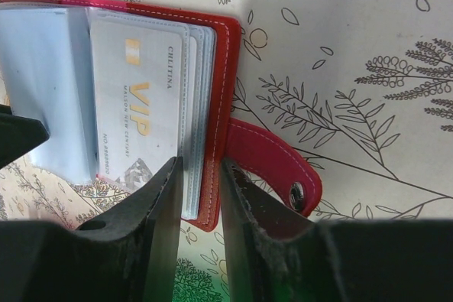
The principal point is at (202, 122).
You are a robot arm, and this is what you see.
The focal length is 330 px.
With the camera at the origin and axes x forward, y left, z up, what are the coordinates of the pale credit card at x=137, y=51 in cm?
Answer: (14.7, 2.9, 3.1)
